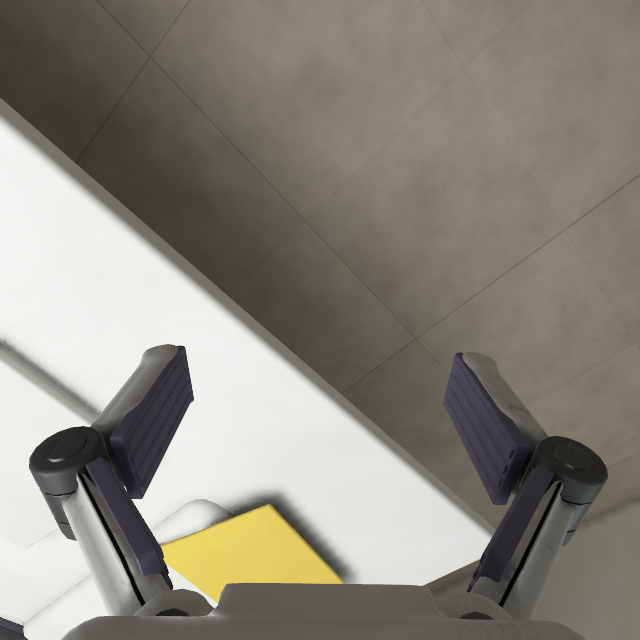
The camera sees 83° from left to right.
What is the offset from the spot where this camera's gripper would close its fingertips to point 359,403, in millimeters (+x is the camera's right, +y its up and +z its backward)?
(166, -330, -1370)

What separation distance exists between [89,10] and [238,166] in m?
0.50

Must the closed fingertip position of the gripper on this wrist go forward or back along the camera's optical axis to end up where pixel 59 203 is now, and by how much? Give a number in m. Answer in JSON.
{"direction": "forward", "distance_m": 0.307}

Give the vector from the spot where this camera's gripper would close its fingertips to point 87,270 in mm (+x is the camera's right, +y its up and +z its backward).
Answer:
(-312, 87, -346)

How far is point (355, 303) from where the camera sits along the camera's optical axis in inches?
50.99

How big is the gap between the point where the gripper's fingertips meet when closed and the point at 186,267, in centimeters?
42.4

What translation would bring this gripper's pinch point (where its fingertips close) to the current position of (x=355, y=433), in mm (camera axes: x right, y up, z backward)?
(61, -175, -482)

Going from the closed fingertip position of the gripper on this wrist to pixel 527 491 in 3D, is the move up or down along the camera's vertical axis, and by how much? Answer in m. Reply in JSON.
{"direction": "down", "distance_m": 0.018}

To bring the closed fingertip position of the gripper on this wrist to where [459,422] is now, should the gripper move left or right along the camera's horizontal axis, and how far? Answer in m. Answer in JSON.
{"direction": "right", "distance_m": 0.048}

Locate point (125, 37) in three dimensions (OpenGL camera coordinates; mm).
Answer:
(-512, 743, -943)

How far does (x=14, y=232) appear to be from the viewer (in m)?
0.46

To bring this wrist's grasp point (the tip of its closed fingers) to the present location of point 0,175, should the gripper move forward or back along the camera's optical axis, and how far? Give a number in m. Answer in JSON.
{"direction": "forward", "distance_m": 0.292}

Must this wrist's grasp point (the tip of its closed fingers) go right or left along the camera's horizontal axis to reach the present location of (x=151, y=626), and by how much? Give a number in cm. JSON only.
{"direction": "left", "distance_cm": 2.2}

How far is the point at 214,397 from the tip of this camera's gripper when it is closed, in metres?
0.49

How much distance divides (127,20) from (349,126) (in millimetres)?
631

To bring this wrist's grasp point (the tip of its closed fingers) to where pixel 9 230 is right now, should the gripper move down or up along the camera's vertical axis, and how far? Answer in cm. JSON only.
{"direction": "up", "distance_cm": 13.4}

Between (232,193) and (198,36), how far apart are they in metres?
0.40

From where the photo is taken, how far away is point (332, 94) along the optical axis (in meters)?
1.00

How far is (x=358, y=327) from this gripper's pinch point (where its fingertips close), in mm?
1214

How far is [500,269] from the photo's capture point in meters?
1.24
